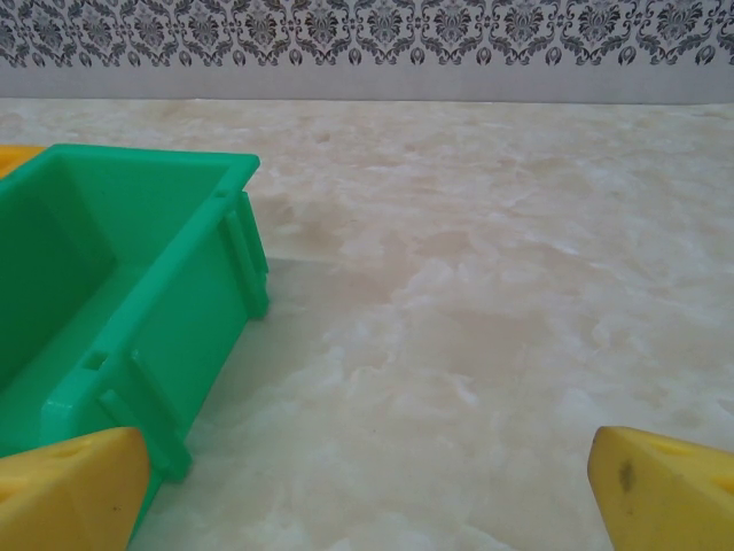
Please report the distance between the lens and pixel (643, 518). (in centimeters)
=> About 7.7cm.
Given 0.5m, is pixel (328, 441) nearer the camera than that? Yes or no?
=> Yes.
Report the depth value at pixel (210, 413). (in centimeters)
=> About 20.5cm.
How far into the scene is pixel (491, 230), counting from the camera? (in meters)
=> About 0.288m.
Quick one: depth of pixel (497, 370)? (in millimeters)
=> About 212mm.
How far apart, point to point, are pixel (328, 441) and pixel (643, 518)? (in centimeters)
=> About 13.4cm.
